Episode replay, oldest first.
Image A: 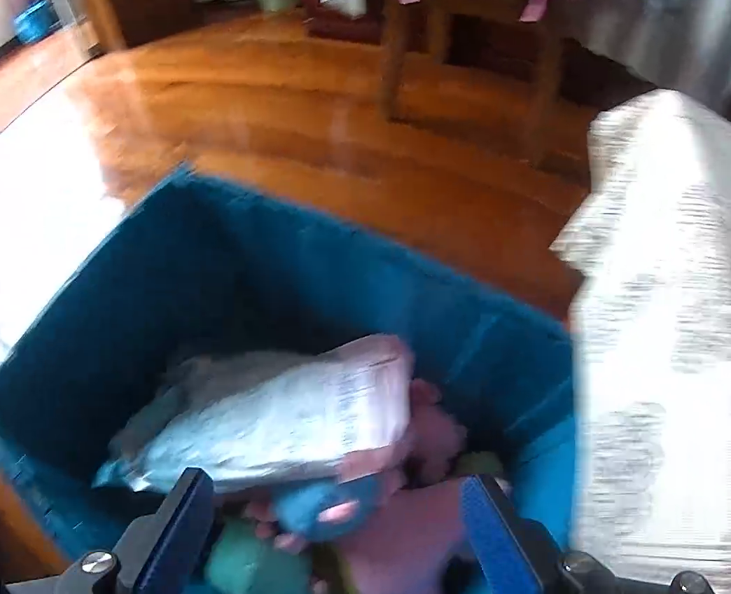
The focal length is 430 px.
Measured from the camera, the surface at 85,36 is 156.1 cm away.
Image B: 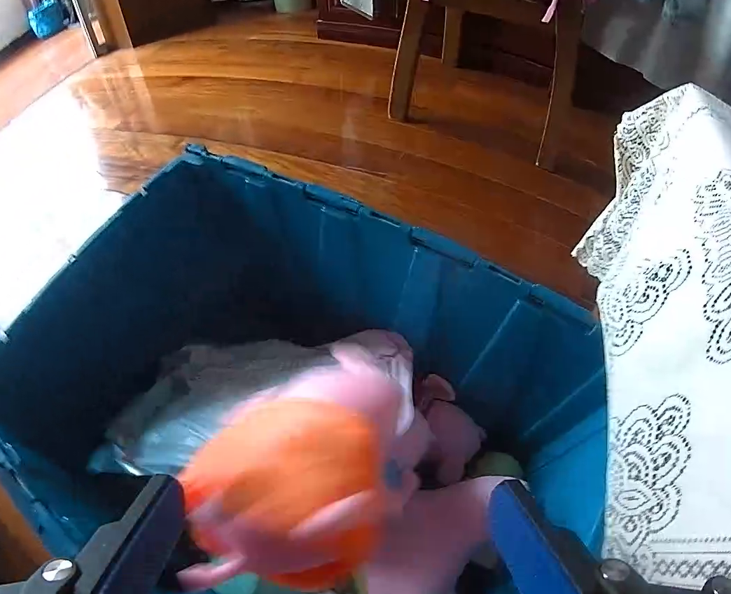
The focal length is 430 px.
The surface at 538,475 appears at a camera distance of 43.4 cm.
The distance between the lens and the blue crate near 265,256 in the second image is 51.4 cm.
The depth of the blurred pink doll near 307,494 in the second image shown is 19.8 cm.
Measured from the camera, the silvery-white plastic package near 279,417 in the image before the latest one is 41.3 cm away.
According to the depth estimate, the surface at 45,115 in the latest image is 131.1 cm from the camera.
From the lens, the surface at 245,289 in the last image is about 57.6 cm away.
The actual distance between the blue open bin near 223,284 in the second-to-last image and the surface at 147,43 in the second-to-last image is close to 183.3 cm.
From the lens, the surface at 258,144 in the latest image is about 99.0 cm away.
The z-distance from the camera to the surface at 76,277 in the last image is 40.4 cm.
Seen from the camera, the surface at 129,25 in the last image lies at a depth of 154.4 cm.
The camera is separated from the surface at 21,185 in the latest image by 102.3 cm.
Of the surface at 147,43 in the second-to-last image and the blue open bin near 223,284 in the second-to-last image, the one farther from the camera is the surface at 147,43 in the second-to-last image.
